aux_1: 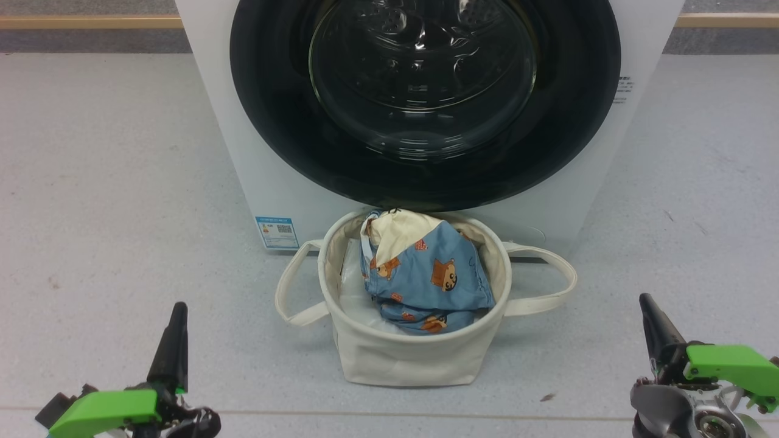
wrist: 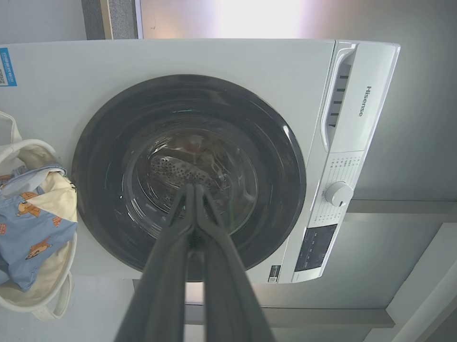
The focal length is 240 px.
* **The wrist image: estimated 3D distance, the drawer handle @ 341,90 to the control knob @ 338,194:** 0.219m
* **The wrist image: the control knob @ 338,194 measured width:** 0.054m
